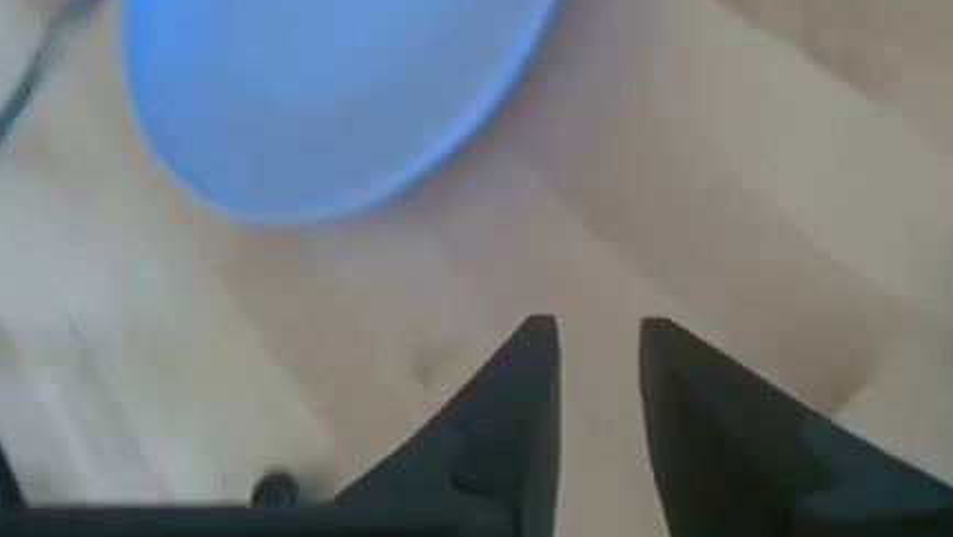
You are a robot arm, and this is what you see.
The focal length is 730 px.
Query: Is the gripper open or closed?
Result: Open, at least partway.
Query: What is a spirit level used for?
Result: It is used to check whether a surface is perfectly horizontal or vertical.
Query: What side-to-side motion aligns the claw with the plate at (351, 12) in inches? A rough figure will do.
Result: 4 inches to the left
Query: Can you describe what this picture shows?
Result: A dark two-fingered gripper is over a light wooden surface, with a round blue plate-like object partly in view at the top.
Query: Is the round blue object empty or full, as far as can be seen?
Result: The visible part is empty.
